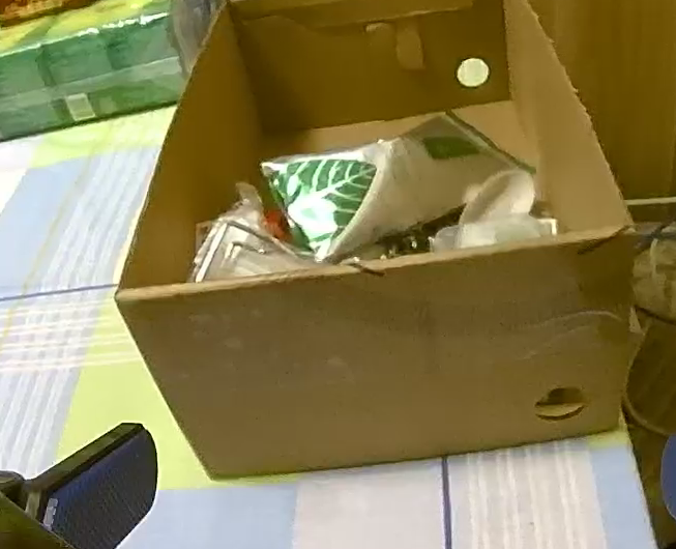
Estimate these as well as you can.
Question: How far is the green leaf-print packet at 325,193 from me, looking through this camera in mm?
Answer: 450 mm

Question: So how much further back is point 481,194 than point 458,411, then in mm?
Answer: 135 mm

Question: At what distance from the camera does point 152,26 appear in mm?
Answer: 648 mm

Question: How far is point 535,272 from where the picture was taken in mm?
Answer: 293 mm

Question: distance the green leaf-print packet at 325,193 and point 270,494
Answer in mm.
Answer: 175 mm

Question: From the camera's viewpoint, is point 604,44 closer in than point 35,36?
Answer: No

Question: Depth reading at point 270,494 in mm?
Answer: 377 mm

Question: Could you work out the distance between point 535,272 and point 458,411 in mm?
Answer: 86 mm

